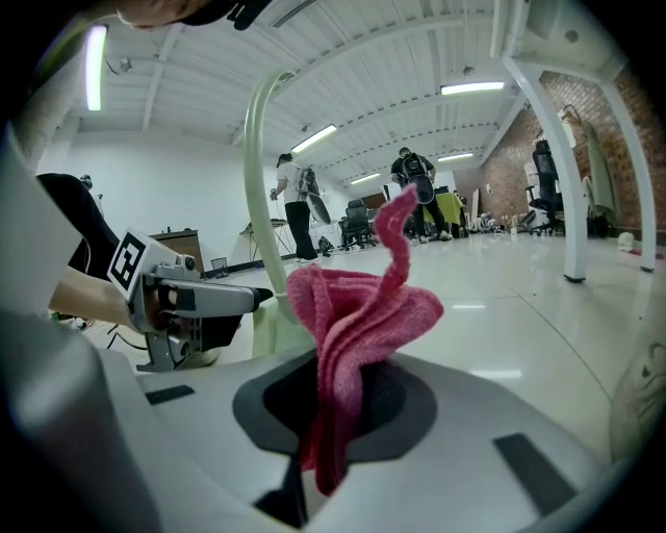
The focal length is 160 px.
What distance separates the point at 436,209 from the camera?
Its depth is about 2.03 metres.
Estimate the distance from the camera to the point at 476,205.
Estimated at 4.59 metres.
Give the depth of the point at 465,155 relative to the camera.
It's about 3.45 metres away.
